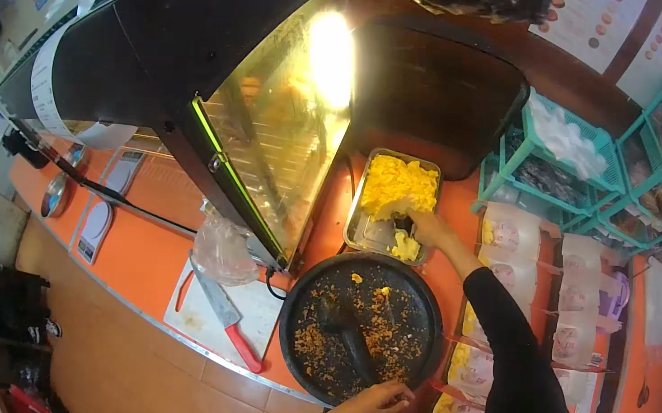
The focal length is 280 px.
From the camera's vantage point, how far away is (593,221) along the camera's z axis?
514mm

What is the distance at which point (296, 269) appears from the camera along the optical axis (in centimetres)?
62.5

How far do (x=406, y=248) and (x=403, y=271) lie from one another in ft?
0.23

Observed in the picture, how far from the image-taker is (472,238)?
2.223 feet

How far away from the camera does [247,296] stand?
0.62 meters

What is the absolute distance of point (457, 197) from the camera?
77.1 cm

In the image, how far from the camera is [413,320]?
1.829 ft

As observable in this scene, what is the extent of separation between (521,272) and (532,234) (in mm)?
120

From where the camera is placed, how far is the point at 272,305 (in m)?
0.61

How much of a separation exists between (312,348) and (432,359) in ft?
0.86

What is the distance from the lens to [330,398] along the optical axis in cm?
46.3

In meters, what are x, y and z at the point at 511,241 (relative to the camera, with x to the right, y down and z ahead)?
(0.479, 0.084, 0.626)

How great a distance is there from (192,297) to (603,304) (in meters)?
1.18

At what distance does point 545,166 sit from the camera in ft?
1.66

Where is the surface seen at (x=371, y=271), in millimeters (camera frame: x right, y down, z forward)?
(91, 147, 612)

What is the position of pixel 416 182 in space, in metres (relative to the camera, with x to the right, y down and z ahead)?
(0.222, -0.065, 0.699)
